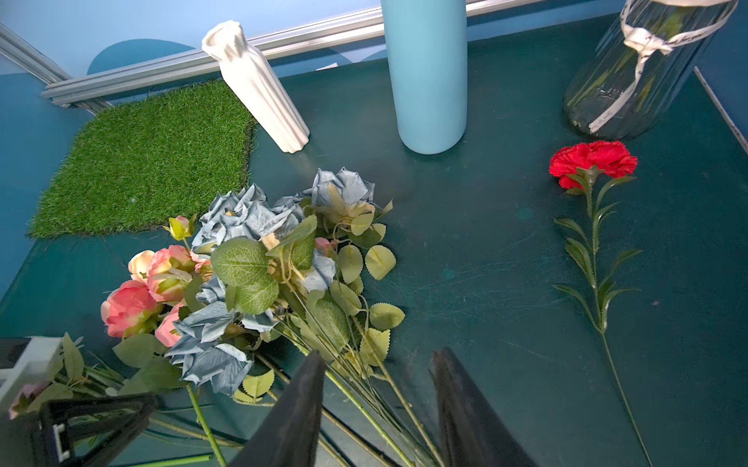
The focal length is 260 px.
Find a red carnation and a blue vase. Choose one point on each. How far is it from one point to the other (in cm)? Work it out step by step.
Red carnation: at (592, 159), depth ≈ 28.4 cm
Blue vase: at (427, 80), depth ≈ 28.1 cm
Difference in the image plane ≈ 19.7 cm
Depth difference = 28.4 - 28.1 = 0.3 cm
Distance = √(difference in the image plane² + depth difference²) = √(19.7² + 0.3²) = 19.7 cm
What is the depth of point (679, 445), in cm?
22.0
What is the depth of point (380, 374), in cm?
27.3
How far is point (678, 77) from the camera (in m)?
0.26
